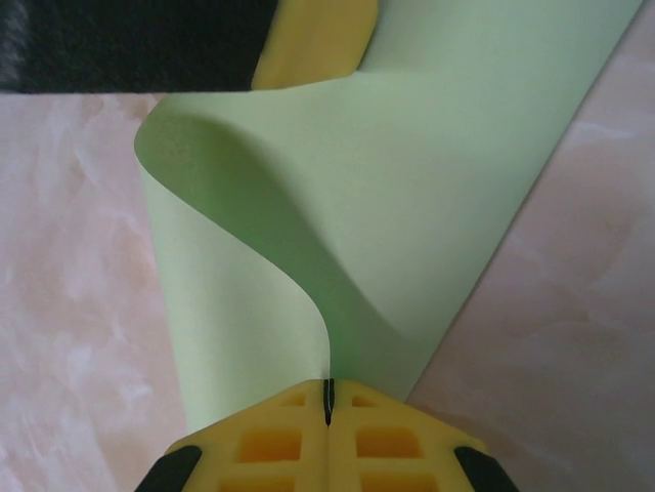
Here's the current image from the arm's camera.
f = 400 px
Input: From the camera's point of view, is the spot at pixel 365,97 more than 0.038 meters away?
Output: yes
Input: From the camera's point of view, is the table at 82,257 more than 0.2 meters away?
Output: no
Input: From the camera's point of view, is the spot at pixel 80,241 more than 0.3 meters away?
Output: no
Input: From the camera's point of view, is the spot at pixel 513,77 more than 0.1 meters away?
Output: no
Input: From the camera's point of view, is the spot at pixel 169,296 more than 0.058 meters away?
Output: yes
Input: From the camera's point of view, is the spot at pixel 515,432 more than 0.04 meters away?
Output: yes
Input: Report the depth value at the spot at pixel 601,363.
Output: 0.075 meters
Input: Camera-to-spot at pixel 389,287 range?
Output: 0.093 meters
